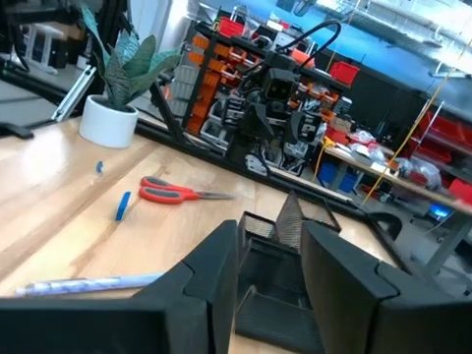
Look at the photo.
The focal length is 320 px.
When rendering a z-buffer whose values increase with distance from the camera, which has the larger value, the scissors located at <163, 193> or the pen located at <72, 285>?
The scissors
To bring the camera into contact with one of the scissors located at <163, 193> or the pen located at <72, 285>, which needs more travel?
The scissors
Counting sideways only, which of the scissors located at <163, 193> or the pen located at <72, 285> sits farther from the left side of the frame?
The scissors
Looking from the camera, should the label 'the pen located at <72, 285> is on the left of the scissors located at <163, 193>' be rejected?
No
